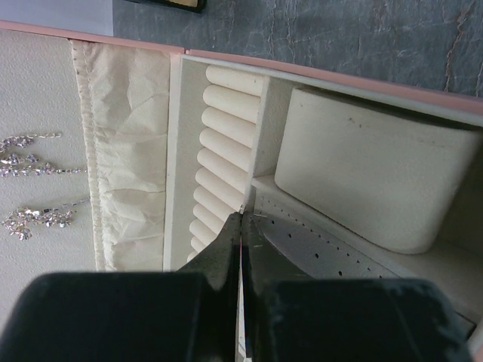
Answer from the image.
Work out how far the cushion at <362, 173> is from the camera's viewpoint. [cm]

10.1 cm

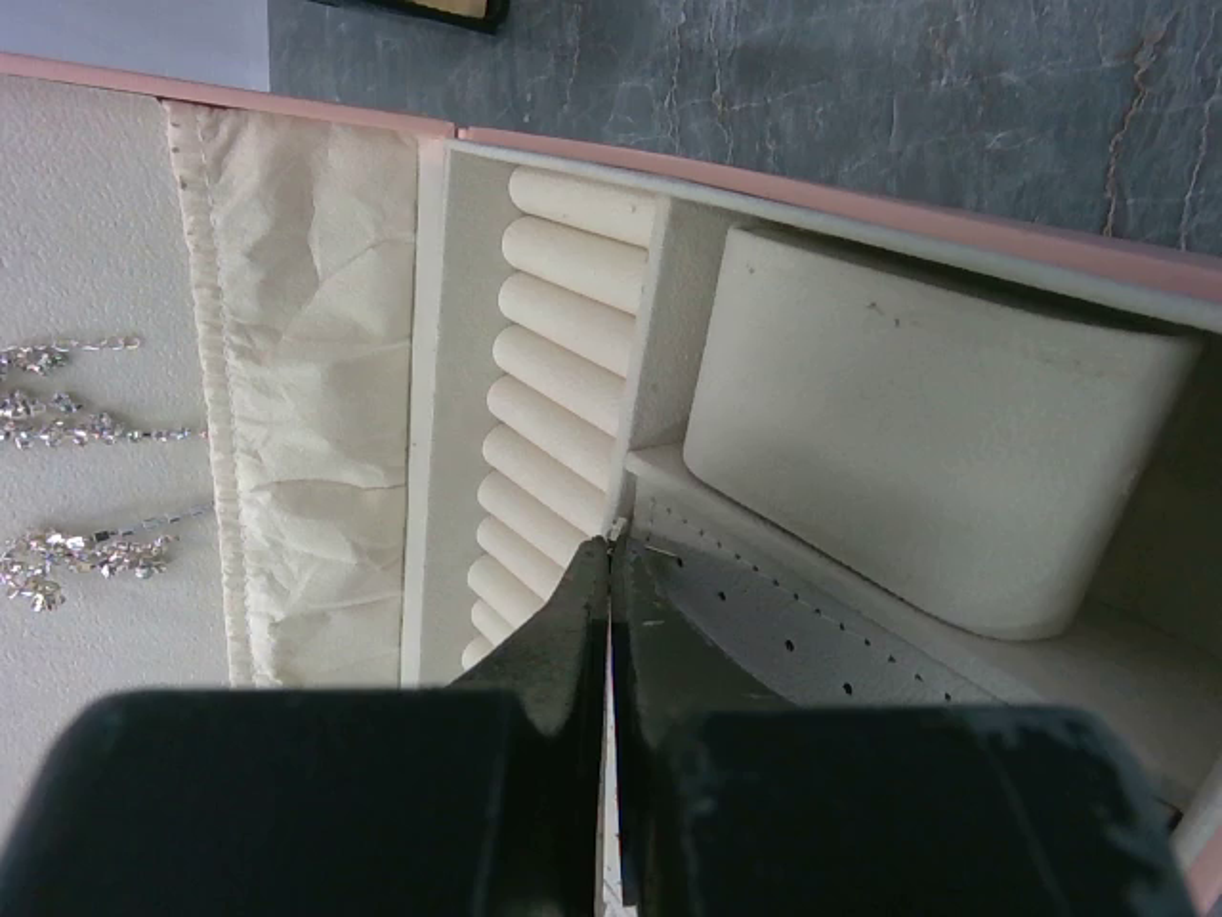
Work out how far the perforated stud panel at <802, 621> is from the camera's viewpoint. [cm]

12.2 cm

